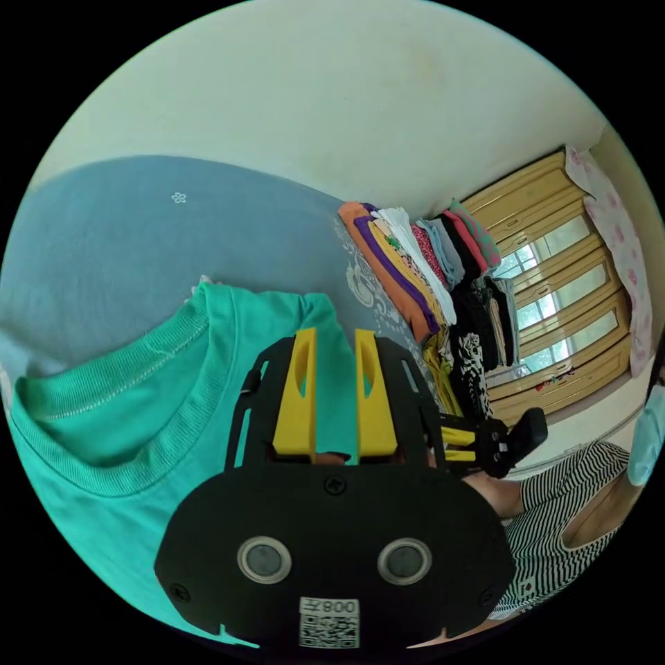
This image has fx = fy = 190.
Query: how far apart the spot at pixel (x=199, y=349) and the spot at pixel (x=280, y=307)
In millimeters, please.
Result: 112 millimeters
Query: What depth would a depth sensor at the camera report for the spot at pixel (x=280, y=307)? In millimeters, please.
Result: 241 millimeters
Query: how far away is the spot at pixel (x=491, y=352) from the camera in this shot
In millimeters, please.
Result: 879 millimeters
